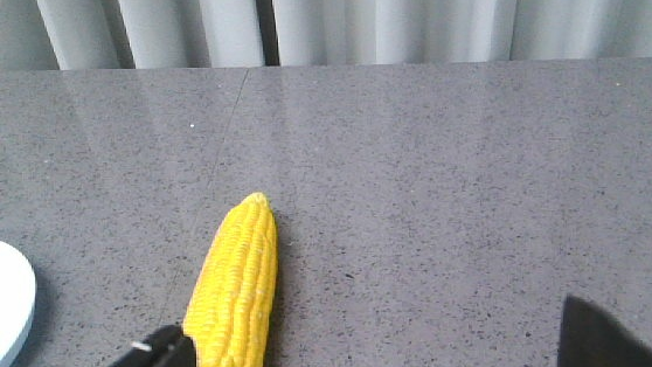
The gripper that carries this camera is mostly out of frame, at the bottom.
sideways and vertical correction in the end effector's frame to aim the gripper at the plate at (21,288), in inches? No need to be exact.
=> Left: 9 inches; down: 4 inches
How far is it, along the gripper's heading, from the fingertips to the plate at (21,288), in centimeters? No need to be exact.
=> ~23 centimeters
